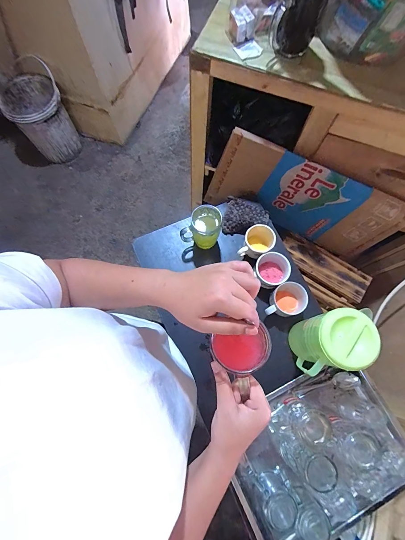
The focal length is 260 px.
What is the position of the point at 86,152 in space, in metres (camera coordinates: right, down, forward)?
(-0.686, -0.691, 1.514)

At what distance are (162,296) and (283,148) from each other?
1.675 feet

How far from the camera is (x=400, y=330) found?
77.2 centimetres

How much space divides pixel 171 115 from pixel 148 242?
1199mm

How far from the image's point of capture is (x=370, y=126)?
540 mm

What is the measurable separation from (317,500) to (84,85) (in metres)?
1.788

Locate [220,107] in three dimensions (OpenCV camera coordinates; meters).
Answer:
(0.045, -0.418, 0.661)

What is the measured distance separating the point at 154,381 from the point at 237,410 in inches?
4.33

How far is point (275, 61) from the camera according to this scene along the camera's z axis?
0.525 meters

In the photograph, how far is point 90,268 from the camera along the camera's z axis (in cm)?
38.0

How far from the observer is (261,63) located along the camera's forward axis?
20.27 inches

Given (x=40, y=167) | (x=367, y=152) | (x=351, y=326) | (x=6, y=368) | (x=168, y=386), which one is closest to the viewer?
(x=6, y=368)

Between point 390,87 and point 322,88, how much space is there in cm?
13.2

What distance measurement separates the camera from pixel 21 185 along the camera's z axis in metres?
1.492

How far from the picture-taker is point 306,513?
20.73 inches

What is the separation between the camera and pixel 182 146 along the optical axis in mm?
1599

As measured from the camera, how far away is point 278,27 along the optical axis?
48.0cm

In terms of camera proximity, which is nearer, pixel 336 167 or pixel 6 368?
pixel 6 368

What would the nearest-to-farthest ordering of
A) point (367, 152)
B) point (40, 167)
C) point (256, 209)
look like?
point (367, 152) < point (256, 209) < point (40, 167)

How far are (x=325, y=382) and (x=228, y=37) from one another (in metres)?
0.803

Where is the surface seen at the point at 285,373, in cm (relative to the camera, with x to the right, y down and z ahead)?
(19.7, 24.5, 60.9)

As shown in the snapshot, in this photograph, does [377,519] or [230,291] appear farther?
[377,519]
